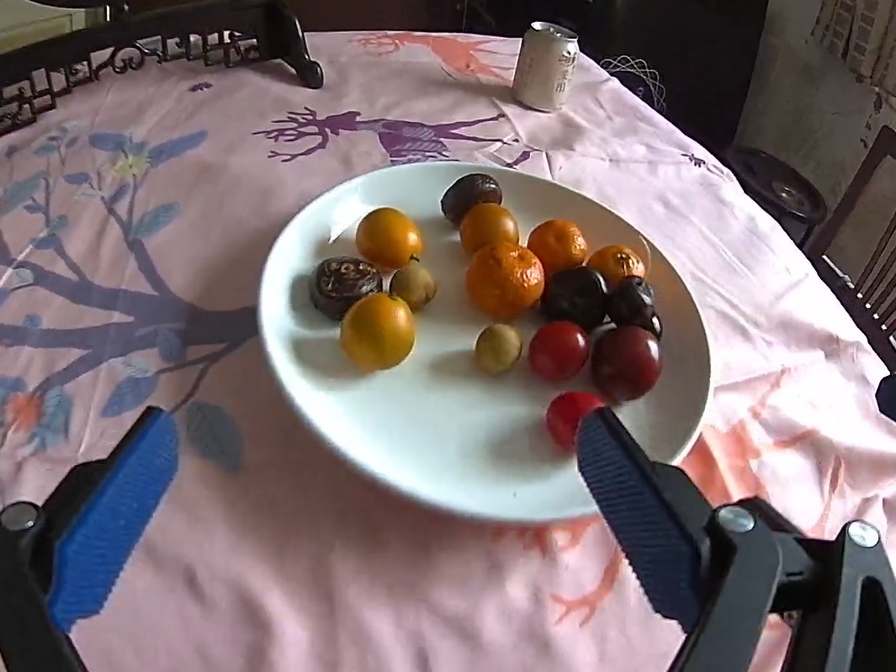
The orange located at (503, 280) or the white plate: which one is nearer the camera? white plate
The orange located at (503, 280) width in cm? 4.3
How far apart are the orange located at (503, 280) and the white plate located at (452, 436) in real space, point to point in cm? 8.9
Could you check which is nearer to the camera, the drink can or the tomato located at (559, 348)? tomato
